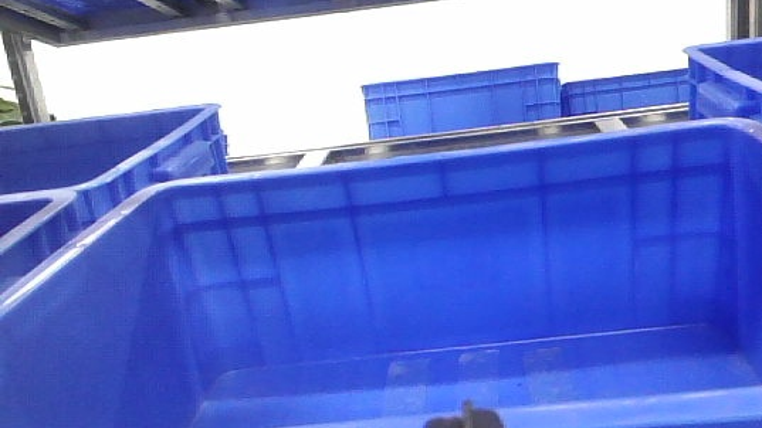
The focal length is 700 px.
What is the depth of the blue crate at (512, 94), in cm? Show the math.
Real size ≈ 42.9 cm
Edges: (366, 113), (558, 90)
Size in pixels = √((558 − 366)² + (113 − 90)²) = 193 px
Distance from the camera = focal length × real size ÷ size in pixels = 700 × 42.9 ÷ 193 = 155.6 cm
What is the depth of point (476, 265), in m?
0.524
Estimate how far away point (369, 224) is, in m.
0.512
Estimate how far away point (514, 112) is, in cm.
155.9
